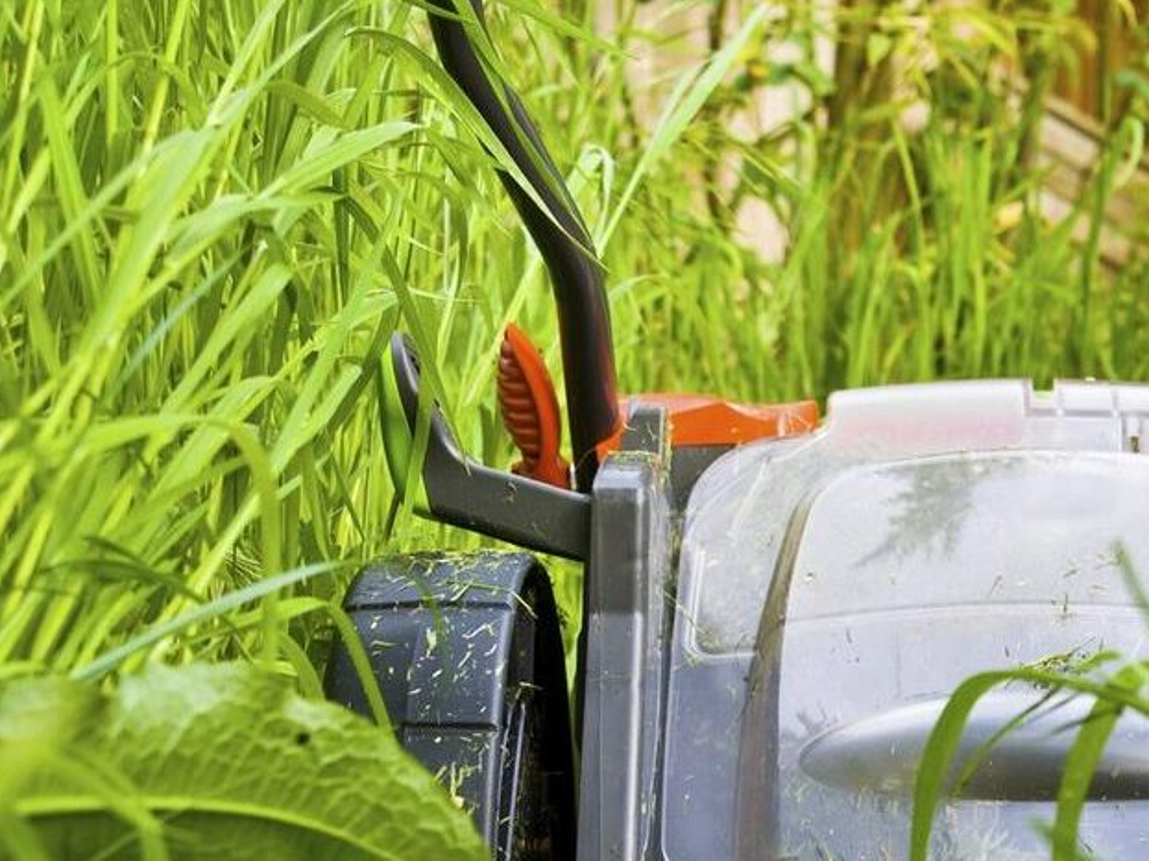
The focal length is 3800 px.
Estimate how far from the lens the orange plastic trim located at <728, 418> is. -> About 107.2 centimetres.
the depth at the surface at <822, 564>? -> About 99.2 centimetres.
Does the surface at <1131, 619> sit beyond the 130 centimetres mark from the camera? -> No.
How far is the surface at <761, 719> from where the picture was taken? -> About 95.3 centimetres.
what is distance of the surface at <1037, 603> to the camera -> About 98.0 centimetres.
